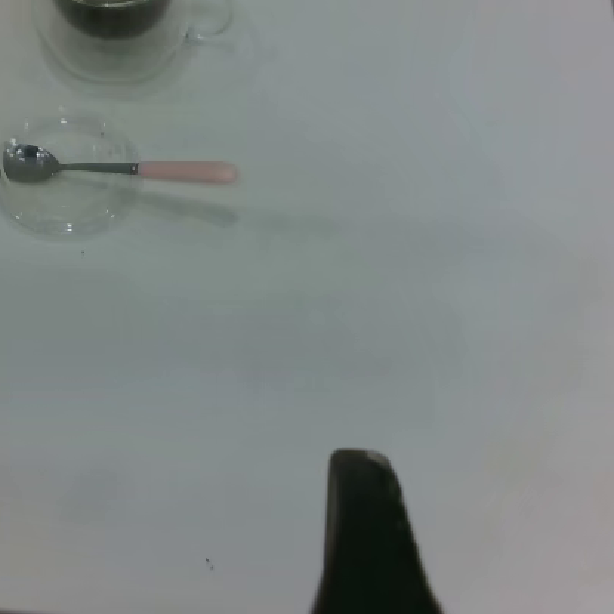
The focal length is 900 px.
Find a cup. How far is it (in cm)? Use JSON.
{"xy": [105, 40], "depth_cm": 56.3}
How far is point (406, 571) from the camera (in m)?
0.093
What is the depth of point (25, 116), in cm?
56.1
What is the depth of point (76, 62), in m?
0.583
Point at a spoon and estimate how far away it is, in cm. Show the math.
Position in the image: (27, 163)
Edges: (3, 163), (228, 163)
Apparent size = 228 - 3 = 225 px
Real size ~ 13.5 cm
Distance from the camera = focal length * real size / apparent size = 900 * 13.5 / 225 = 54.0 cm
